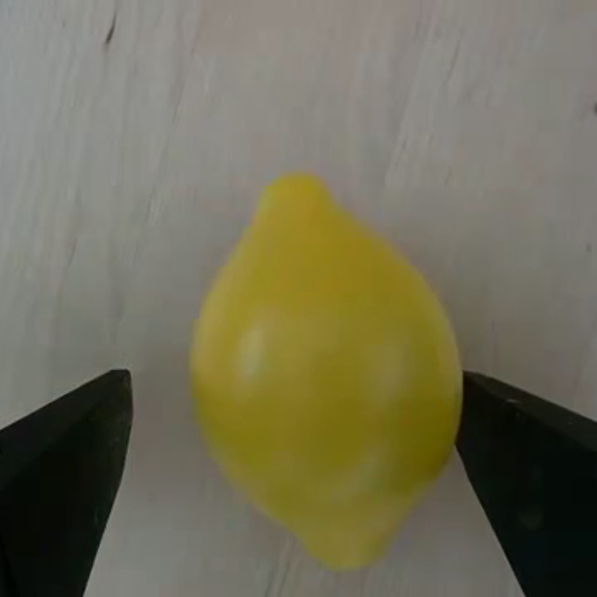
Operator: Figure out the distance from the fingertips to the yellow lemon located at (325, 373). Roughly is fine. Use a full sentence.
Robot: From the end effector fingertips to the yellow lemon located at (325, 373) it is 0.03 meters.
